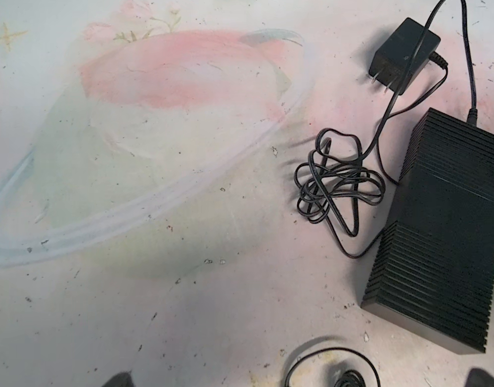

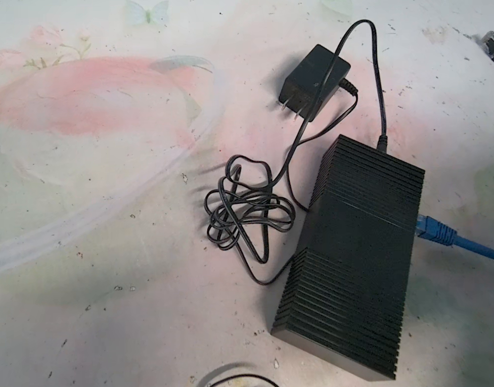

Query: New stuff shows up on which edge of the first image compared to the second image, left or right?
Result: Left.
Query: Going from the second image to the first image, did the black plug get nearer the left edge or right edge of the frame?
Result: Right edge.
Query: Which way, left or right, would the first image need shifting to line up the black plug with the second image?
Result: Left.
